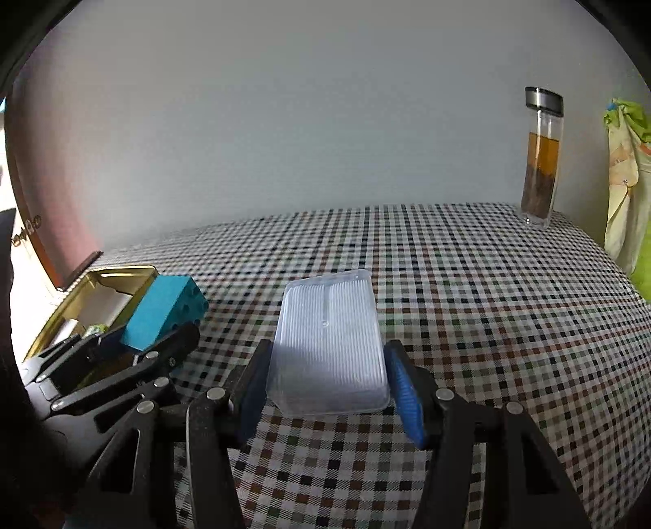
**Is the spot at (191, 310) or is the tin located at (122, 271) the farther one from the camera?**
The tin located at (122, 271), by depth.

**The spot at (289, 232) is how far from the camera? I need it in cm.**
Roughly 33.4 cm.

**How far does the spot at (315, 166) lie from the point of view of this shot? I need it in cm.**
Maybe 34.8 cm.

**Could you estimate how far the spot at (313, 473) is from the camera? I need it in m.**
I'd say 0.107 m.

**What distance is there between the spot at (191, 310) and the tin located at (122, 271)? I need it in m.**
roughly 0.185 m

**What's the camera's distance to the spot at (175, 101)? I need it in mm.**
278 mm.

